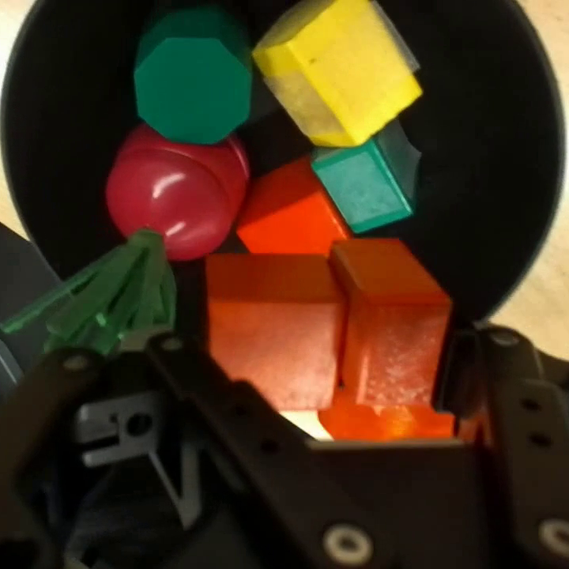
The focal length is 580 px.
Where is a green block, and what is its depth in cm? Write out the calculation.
Pixel: (194, 60)
Endpoints: (133, 75), (251, 75)
Size in pixels = 251 - 133 = 118 px
True size ≈ 3.9 cm
Distance from the camera = focal length * true size / size in pixels = 580 * 3.9 / 118 = 19.2 cm
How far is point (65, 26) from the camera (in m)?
0.19
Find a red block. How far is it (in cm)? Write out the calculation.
Pixel: (274, 305)
Endpoints: (209, 332), (341, 332)
Size in pixels = 341 - 209 = 132 px
True size ≈ 3.2 cm
Distance from the camera = focal length * true size / size in pixels = 580 * 3.2 / 132 = 14.1 cm
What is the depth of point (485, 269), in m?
0.18
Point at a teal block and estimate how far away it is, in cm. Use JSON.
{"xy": [365, 172], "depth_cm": 19.7}
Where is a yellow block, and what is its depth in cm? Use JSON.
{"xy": [341, 81], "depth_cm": 17.9}
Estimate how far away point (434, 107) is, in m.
0.21
